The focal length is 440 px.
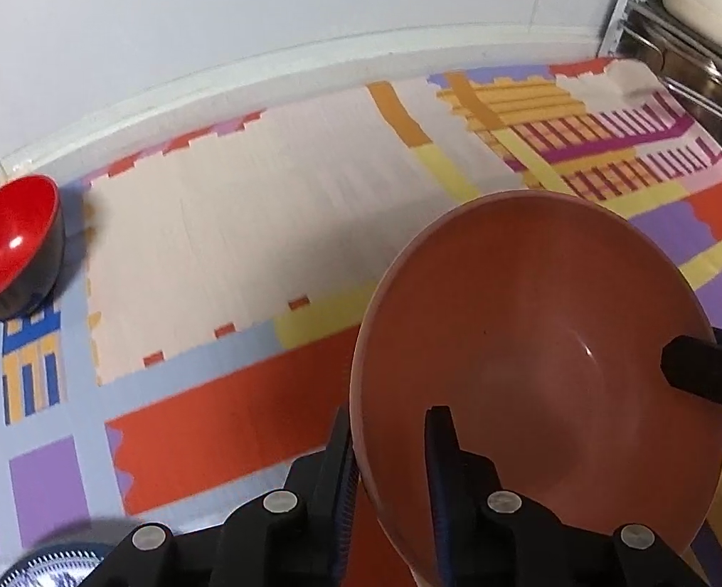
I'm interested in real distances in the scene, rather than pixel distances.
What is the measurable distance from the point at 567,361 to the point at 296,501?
11.1 cm

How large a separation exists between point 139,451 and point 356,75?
35.9cm

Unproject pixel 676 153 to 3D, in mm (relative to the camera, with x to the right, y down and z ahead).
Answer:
(357, -166, 386)

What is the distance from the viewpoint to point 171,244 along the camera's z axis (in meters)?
0.292

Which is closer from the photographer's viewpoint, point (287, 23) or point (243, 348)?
point (243, 348)

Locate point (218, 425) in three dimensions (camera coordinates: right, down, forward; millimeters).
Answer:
(-79, 71, 223)

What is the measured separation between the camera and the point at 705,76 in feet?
1.143

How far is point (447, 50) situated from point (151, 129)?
299mm

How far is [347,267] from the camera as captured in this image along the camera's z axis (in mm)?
282

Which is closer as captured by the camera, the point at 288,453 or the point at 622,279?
the point at 622,279

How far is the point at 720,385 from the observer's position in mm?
97

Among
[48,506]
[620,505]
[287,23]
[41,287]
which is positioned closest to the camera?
[620,505]

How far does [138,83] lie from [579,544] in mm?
401

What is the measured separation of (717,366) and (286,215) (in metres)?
0.274

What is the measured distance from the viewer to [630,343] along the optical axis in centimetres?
13.5

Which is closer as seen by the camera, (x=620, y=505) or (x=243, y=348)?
(x=620, y=505)

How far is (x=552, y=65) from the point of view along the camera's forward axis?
0.455 meters

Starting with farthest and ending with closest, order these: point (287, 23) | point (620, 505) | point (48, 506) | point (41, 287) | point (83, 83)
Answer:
point (287, 23) > point (83, 83) > point (41, 287) > point (48, 506) > point (620, 505)

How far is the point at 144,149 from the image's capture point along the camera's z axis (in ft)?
1.103

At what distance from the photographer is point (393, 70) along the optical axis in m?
0.391

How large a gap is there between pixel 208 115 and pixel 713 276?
18.21 inches

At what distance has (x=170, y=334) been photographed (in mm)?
253

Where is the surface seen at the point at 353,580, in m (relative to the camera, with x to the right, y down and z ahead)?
(-0.006, 0.138, 0.178)
